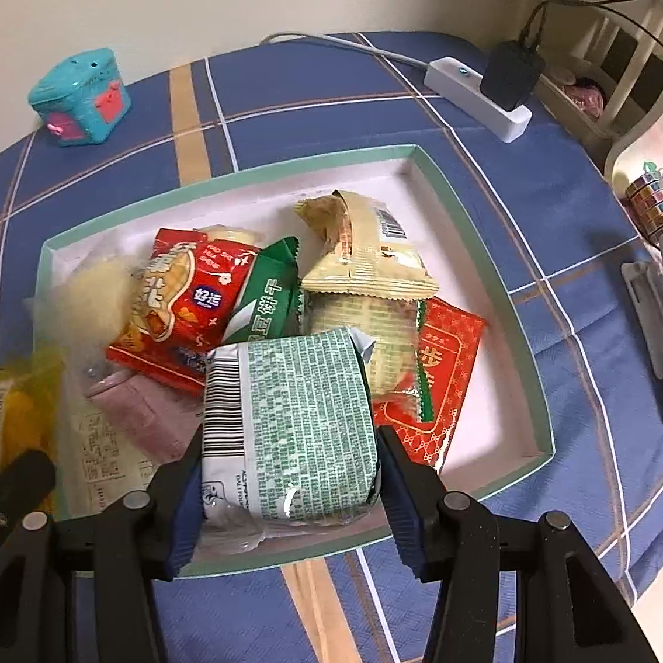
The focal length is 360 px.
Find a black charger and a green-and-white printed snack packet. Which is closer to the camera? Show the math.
Black charger: at (490, 88), depth ~ 24.2 cm
Green-and-white printed snack packet: at (296, 423), depth ~ 10.0 cm
Compare the depths: 10.0 < 24.2
Answer: green-and-white printed snack packet
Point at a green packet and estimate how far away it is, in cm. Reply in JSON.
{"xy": [267, 298], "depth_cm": 17.5}
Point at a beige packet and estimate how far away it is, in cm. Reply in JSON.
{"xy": [363, 253], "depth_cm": 15.9}
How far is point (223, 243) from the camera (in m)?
0.17
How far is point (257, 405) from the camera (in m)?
0.10
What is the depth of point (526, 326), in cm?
21.0
